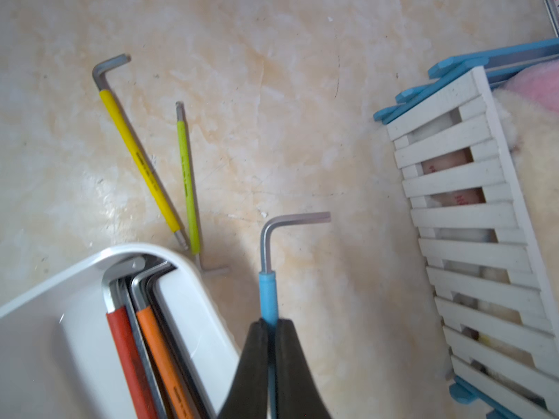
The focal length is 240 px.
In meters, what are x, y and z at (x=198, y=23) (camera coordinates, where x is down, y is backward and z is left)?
(-0.183, -0.243, 0.086)

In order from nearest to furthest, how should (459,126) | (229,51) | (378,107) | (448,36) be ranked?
(459,126)
(229,51)
(378,107)
(448,36)

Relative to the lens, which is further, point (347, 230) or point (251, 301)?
point (347, 230)

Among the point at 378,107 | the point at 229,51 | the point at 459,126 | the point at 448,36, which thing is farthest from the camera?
the point at 448,36

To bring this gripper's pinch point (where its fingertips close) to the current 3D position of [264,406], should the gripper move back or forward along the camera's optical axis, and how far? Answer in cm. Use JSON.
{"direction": "back", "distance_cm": 3.7}

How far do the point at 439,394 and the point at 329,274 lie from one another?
18.0 centimetres

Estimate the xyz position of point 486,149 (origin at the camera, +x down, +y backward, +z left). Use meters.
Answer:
(-0.044, -0.191, -0.161)

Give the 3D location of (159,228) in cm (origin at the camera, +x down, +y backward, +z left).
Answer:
(1.7, -22.3, 11.6)

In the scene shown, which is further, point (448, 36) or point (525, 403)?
point (448, 36)

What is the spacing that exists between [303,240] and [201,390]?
165 millimetres

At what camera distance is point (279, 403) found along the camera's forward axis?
0.206ft

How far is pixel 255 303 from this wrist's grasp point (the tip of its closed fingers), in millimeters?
148

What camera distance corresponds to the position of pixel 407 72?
29.2 centimetres

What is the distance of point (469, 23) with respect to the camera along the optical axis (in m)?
0.318

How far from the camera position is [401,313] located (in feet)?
0.886

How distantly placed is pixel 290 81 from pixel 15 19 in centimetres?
26.7

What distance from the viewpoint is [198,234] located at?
0.754ft

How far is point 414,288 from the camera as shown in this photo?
0.903 ft

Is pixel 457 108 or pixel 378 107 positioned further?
pixel 378 107

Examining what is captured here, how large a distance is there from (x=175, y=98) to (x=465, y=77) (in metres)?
0.255

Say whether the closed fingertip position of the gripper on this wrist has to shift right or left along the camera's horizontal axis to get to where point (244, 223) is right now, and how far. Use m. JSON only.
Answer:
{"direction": "left", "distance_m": 0.032}

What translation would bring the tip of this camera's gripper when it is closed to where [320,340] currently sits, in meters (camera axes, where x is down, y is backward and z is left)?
(0.078, -0.154, -0.047)

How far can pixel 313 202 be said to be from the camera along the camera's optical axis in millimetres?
257

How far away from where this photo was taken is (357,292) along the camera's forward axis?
0.261 meters

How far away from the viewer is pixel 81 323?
203mm

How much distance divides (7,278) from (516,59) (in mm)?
471

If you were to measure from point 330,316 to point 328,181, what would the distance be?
136mm
